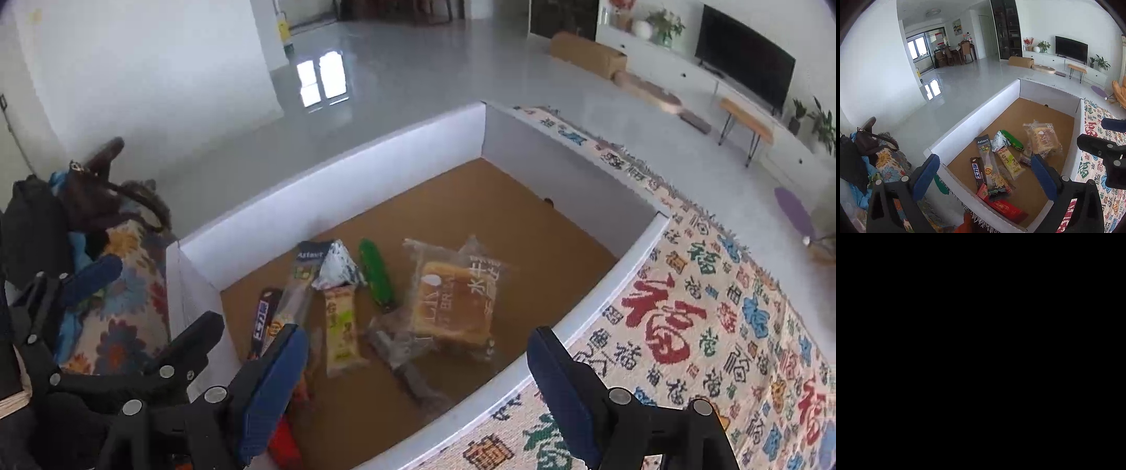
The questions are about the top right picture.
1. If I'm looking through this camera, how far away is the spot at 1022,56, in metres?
Approximately 2.472 metres
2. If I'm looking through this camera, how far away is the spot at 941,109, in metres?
Approximately 1.622 metres
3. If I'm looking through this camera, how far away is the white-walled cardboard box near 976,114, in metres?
Approximately 0.320 metres
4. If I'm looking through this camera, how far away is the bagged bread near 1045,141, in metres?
Approximately 0.245 metres
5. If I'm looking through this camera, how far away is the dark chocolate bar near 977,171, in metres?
Approximately 0.268 metres
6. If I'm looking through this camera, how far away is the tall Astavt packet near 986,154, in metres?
Approximately 0.299 metres
